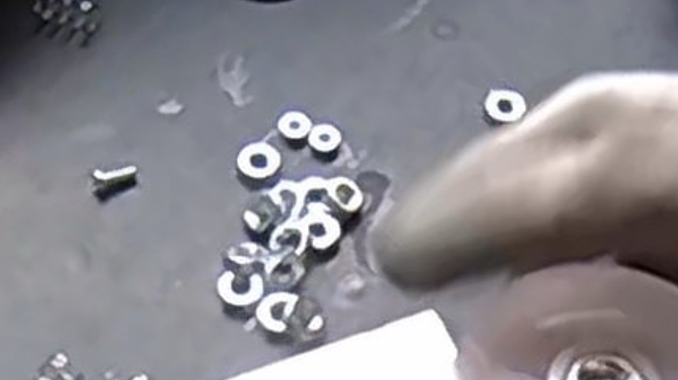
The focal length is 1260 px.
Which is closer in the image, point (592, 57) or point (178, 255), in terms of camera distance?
point (178, 255)

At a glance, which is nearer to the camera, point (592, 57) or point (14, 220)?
point (14, 220)

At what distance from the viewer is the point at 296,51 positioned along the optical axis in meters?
0.464

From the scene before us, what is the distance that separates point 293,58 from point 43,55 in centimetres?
9.1

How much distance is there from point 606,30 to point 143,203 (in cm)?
19.1

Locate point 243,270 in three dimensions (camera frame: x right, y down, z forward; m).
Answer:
(-0.030, 0.025, 0.397)

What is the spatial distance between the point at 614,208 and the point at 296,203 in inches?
8.55

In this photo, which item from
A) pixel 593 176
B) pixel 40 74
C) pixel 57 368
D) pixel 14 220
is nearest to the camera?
pixel 593 176

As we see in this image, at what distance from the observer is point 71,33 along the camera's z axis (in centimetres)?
46.2

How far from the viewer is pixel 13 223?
410 millimetres

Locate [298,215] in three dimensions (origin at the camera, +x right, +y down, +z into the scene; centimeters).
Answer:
(-1.3, 0.8, 41.0)

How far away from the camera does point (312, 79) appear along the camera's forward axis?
0.456 m

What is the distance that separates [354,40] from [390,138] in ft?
0.167

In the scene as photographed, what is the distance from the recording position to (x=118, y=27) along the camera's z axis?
46.8 cm

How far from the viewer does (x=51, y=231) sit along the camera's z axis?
16.05 inches

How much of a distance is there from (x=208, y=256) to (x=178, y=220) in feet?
0.060

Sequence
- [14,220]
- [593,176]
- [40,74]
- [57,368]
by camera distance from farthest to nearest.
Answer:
[40,74] > [14,220] > [57,368] > [593,176]

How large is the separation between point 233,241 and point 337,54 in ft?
0.311

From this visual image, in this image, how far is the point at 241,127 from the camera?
1.444 feet

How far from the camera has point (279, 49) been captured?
1.524 ft

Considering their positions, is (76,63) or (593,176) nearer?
(593,176)

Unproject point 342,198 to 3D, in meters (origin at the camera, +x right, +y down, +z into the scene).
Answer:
(0.001, 0.003, 0.415)

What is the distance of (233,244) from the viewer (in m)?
0.405
